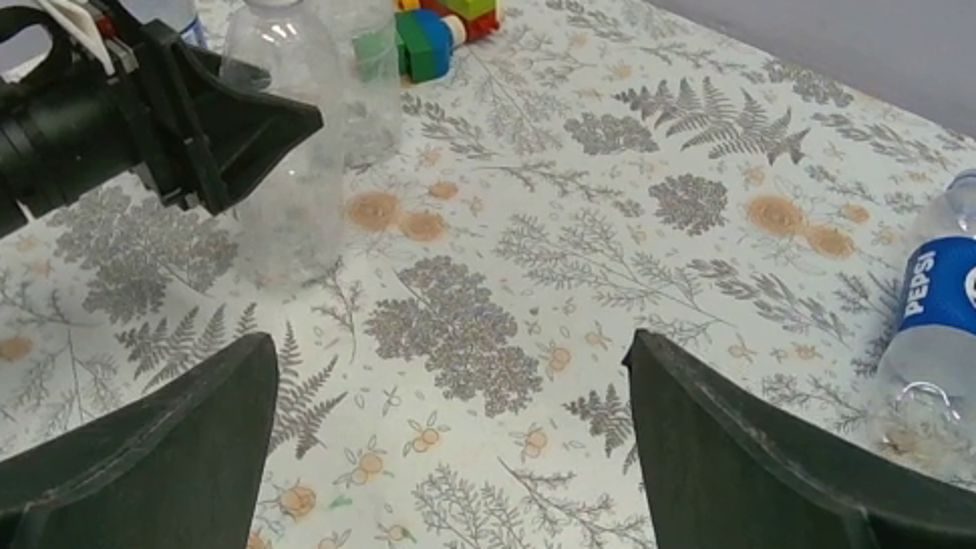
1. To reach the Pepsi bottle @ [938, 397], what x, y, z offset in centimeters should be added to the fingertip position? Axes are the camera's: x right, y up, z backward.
(26.9, -6.3, -28.9)
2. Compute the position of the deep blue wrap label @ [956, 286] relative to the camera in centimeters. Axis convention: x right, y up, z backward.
(28.0, -2.1, -44.2)
